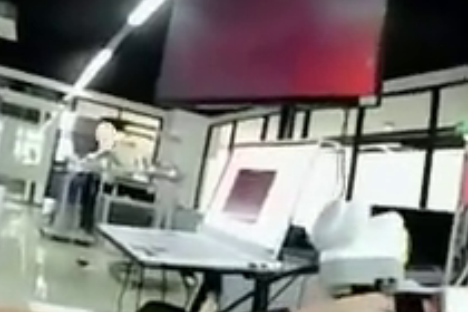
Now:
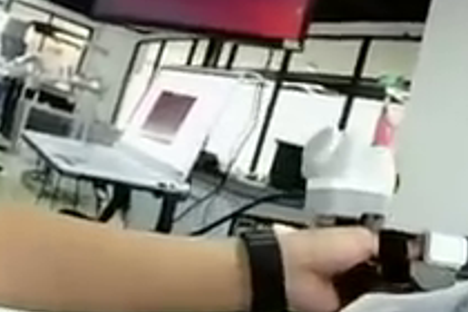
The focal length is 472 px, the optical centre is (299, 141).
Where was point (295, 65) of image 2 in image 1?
[369, 126]
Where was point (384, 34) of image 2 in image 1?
[452, 80]
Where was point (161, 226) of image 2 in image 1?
[256, 308]
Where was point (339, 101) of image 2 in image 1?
[419, 156]
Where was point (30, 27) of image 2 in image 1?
[100, 124]
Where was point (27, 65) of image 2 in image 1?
[101, 160]
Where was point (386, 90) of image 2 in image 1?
[464, 137]
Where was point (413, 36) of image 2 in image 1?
out of view
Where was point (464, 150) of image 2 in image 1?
out of view
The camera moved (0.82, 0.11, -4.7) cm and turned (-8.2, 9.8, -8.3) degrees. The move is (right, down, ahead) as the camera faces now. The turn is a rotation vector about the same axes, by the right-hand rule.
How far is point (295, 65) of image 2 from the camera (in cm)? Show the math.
In image 1: (369, 126)
Lens distortion: small
With the camera's turn undone = (369, 126) rotated by (8.2, -9.8, 8.3) degrees = (295, 63)
Shift in y = 63 - 65 = -2 px, too small to triangulate
Estimated depth ≈ 506.5 cm
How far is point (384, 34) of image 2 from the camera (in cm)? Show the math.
In image 1: (452, 80)
Lens distortion: too large to triangulate
Estimated depth ≈ 438.2 cm
